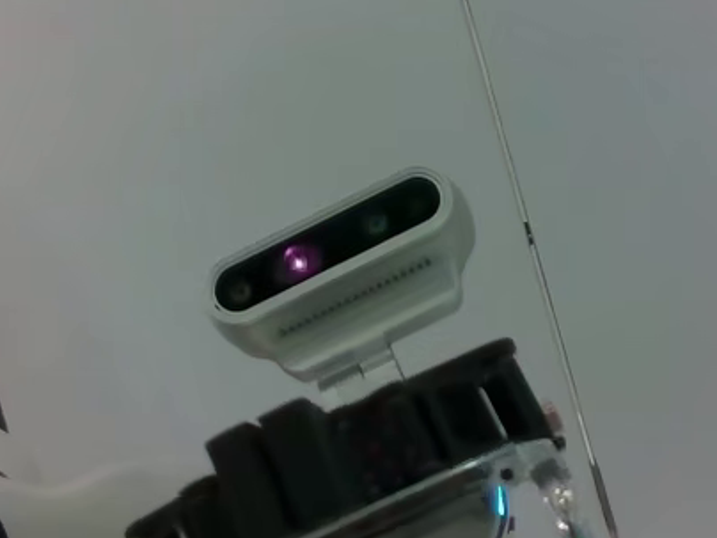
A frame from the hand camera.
* **the spot at [496, 244] depth:** 0.678 m
* **the spot at [501, 50] camera distance:** 0.667 m
* **the spot at [625, 428] depth (from camera):** 0.680 m
* **measured depth of the spot at [73, 299]:** 0.714 m
